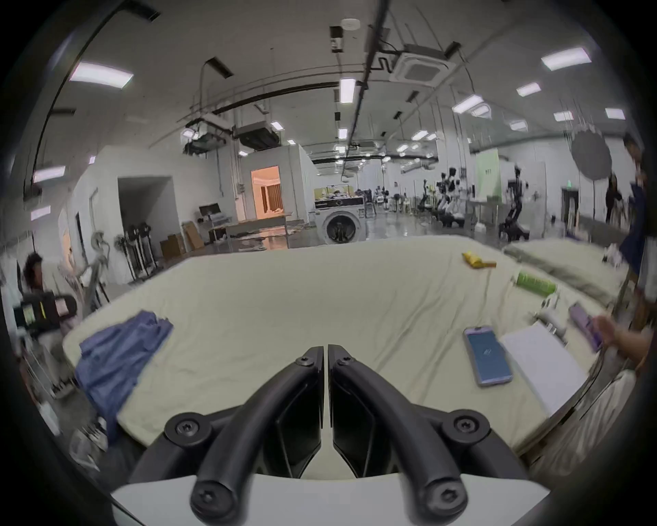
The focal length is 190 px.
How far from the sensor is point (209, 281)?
77.0 centimetres

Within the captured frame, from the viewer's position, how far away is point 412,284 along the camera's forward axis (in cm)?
58.6

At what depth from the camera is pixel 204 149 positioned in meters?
5.097

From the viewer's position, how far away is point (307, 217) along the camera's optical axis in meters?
7.086

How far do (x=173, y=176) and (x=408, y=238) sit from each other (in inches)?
246.30

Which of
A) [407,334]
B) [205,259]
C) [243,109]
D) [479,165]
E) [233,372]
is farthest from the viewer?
[243,109]

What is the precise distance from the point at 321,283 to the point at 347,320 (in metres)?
0.236

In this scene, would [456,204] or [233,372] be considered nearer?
[233,372]

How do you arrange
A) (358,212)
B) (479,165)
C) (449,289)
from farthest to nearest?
1. (479,165)
2. (358,212)
3. (449,289)

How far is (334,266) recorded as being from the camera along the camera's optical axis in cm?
81.3

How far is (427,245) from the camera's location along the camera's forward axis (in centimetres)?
97.6

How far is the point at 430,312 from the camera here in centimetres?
43.7

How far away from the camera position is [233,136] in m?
5.101

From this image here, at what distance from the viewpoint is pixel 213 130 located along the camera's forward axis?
15.664 feet

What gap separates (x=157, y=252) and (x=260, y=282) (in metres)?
6.535

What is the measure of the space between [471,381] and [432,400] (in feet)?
0.272

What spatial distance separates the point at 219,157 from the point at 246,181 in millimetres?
1444

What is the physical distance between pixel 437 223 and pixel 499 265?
5.369 meters

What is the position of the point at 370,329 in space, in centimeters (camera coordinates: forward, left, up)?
(41.4, -9.4, -14.9)

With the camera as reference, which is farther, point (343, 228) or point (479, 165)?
point (479, 165)

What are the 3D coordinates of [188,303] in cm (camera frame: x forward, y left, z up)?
(58.0, 51.2, -14.4)

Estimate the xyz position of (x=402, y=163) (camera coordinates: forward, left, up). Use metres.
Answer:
(7.096, -3.107, 4.176)
